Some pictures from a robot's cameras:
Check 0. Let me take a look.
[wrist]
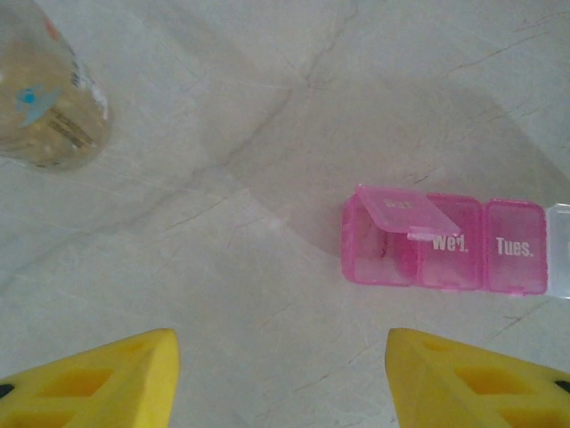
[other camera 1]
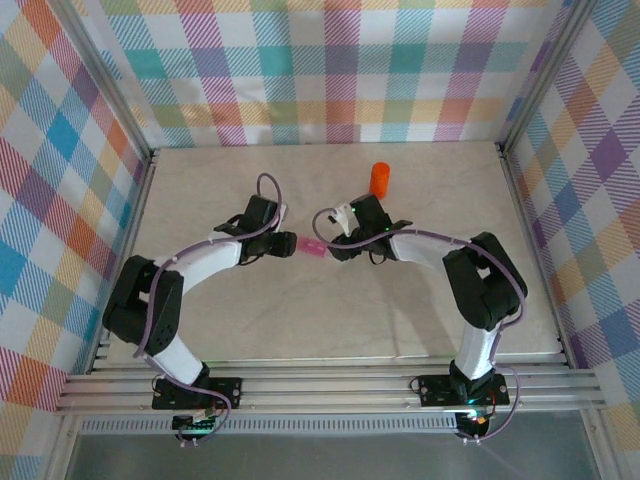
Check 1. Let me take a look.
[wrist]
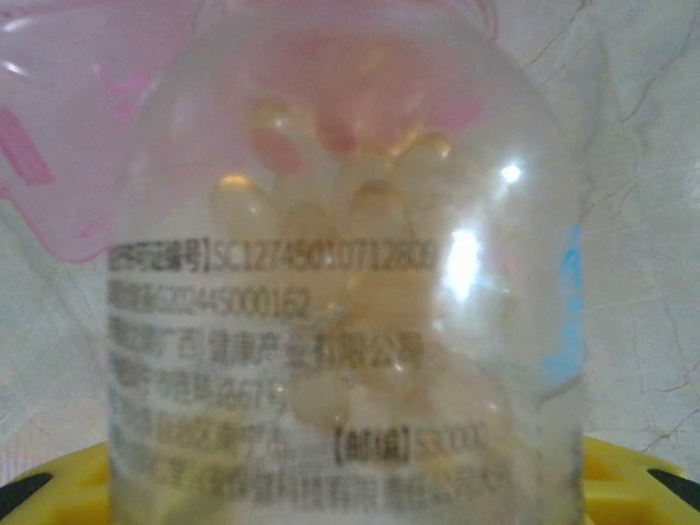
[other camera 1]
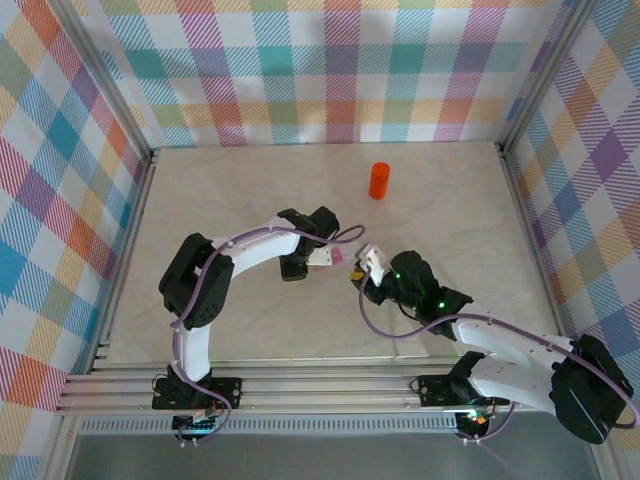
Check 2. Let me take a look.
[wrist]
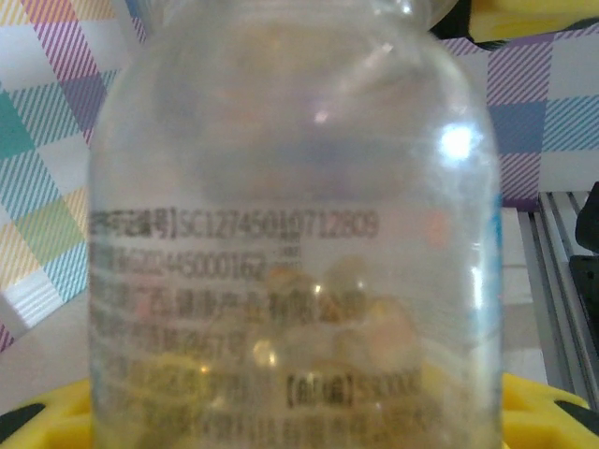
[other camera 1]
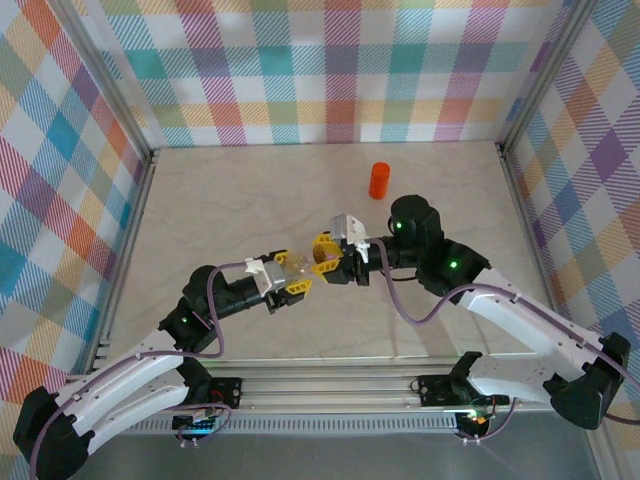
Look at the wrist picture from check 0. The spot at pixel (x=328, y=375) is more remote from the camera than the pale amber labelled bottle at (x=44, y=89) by 4.3 cm.
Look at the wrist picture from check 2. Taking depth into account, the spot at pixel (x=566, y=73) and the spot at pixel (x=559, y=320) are 39.1 cm apart.
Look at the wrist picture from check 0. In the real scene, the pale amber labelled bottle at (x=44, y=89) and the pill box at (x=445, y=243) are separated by 15.5 cm, point to point.
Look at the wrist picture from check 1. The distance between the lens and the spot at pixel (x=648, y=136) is 7.8 cm.
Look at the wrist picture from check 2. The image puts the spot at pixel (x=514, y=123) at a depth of 61.9 cm.
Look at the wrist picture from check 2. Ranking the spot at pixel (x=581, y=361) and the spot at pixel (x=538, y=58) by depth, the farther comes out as the spot at pixel (x=538, y=58).
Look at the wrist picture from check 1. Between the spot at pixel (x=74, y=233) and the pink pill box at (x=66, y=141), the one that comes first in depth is the pink pill box at (x=66, y=141).
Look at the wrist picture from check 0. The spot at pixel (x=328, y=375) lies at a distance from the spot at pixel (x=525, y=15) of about 21.5 cm.
